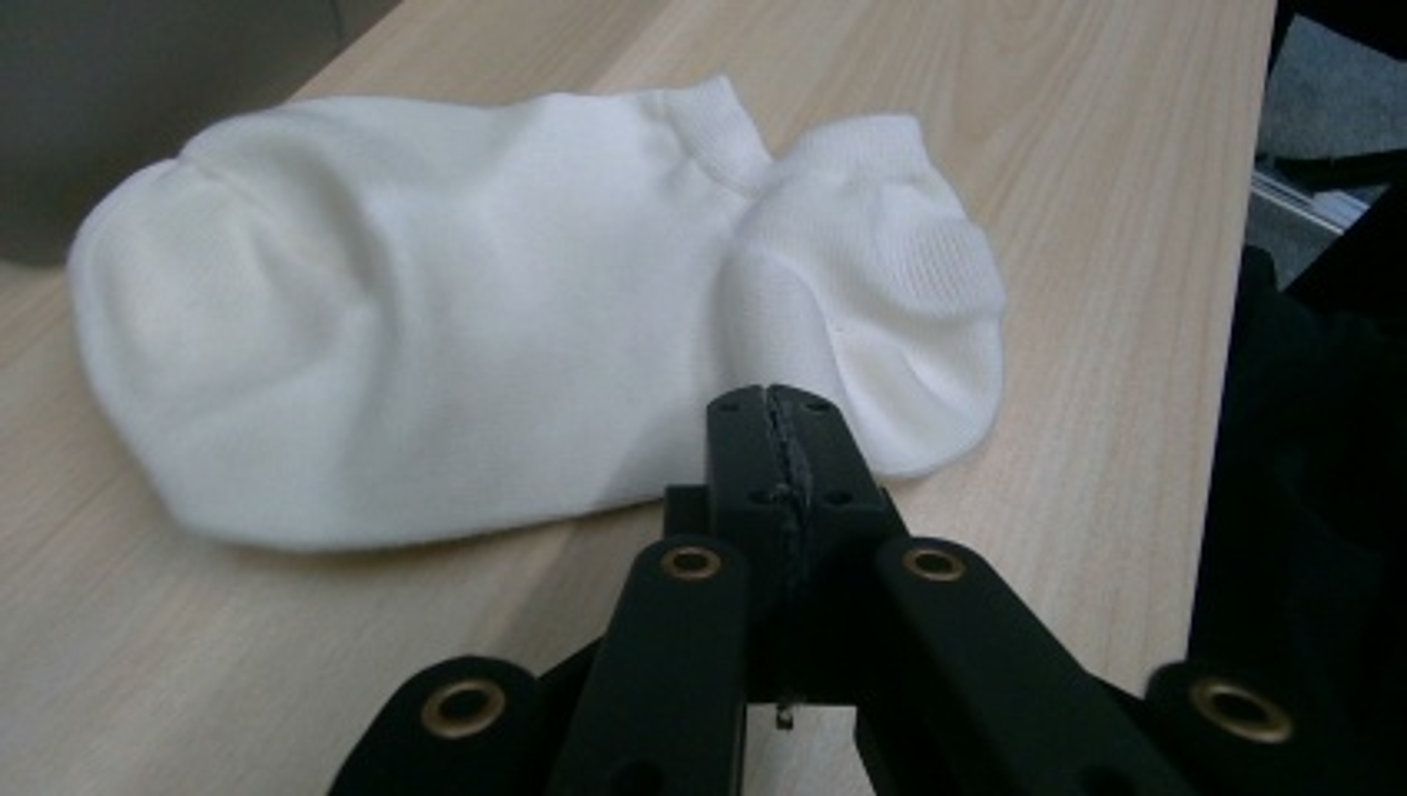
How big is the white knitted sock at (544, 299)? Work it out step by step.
Physical span ~ 14.3 cm
Edge pixels: (84, 354), (984, 248)
Span in the image = sqrt((984 - 84)**2 + (354 - 248)**2) = 906 px
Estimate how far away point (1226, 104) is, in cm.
18.9
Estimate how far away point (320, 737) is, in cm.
9.6
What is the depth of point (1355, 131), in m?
1.317
